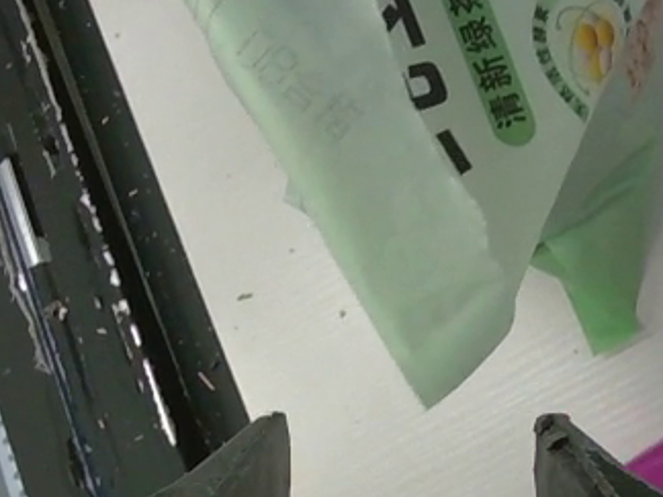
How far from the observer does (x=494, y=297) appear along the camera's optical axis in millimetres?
149

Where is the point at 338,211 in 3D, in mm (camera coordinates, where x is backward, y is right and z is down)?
(-147, 2, -6)

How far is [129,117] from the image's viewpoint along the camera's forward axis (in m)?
0.453

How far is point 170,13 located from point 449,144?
28.8 cm

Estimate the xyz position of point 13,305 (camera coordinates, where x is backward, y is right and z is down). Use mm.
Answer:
(-473, -179, 34)

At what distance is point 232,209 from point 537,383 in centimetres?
17.5

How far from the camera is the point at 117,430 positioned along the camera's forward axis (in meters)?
0.421

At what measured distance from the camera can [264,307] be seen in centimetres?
38.3

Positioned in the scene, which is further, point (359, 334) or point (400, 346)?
point (359, 334)

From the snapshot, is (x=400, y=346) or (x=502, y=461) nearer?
(x=400, y=346)

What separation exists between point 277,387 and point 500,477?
0.116 metres

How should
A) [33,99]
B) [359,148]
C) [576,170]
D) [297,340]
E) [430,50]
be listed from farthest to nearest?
[33,99]
[297,340]
[576,170]
[430,50]
[359,148]

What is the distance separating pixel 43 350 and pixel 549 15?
1.153ft

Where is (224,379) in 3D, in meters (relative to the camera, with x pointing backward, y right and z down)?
(-0.403, -0.053, 0.066)

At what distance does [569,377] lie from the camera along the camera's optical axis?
299 millimetres

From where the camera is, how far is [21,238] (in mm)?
478

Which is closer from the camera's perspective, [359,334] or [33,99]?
[359,334]

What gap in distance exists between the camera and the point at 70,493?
16.97 inches

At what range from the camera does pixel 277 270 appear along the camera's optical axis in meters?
0.381

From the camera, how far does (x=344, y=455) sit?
350 millimetres

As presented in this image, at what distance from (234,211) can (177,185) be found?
39 mm

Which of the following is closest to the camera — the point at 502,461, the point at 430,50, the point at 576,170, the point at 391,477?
the point at 430,50

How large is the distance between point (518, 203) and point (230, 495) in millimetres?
115
